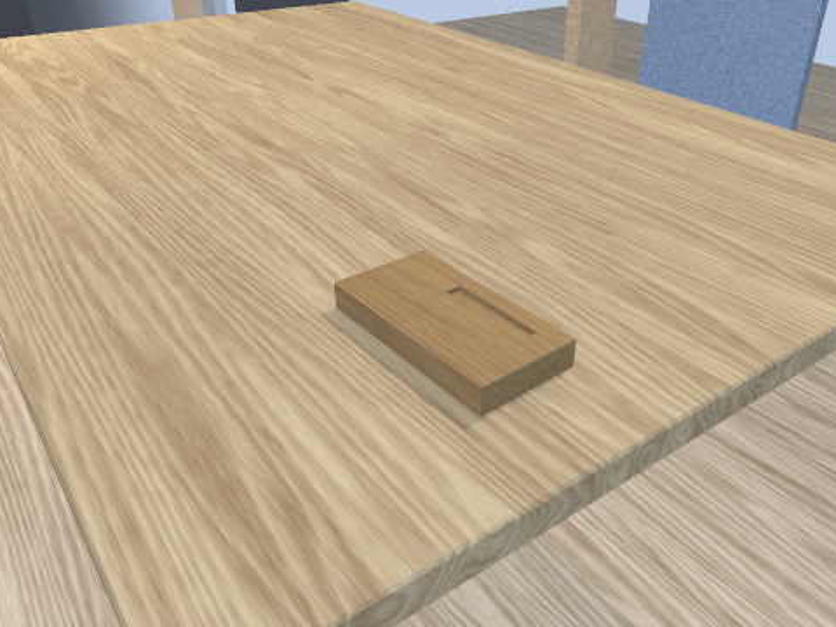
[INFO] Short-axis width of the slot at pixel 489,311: 14 mm
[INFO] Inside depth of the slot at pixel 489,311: 4 mm
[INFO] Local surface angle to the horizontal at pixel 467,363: 1°
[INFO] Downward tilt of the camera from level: 32°
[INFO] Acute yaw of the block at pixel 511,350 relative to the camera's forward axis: 37°
